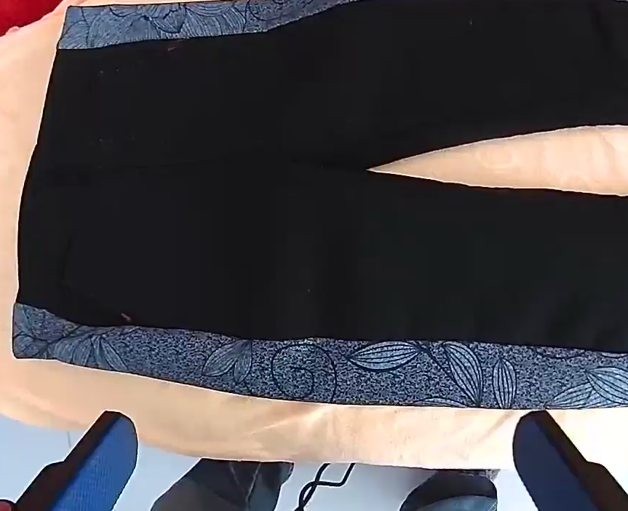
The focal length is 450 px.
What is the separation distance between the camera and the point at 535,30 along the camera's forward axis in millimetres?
295

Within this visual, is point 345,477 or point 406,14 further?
point 345,477

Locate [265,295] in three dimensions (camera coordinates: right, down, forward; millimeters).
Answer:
(-34, 28, 315)

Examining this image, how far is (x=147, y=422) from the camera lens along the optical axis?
37.3 cm

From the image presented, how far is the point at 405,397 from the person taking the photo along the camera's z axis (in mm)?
299

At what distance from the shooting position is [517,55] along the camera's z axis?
0.30 meters

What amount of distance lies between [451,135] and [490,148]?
0.114 ft

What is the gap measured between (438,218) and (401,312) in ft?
0.22

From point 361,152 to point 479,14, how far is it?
0.534 ft

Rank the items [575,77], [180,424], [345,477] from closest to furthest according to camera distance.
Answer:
[575,77]
[180,424]
[345,477]

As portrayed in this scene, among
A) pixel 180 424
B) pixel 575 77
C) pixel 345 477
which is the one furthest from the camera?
pixel 345 477

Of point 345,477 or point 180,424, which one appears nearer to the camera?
point 180,424

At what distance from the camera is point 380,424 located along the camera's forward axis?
0.32 meters

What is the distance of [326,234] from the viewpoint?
305mm

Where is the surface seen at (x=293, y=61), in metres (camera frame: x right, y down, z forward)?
(-0.017, -0.162, 0.349)

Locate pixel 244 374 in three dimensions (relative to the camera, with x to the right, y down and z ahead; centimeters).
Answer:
(-5.2, 8.9, 32.6)

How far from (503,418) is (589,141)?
0.717 ft

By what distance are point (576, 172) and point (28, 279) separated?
477mm

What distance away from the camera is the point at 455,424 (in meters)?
0.30

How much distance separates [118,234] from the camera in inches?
13.89

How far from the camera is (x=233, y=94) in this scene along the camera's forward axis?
1.171 feet

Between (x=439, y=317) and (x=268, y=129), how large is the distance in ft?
0.62

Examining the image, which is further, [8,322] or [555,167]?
[8,322]
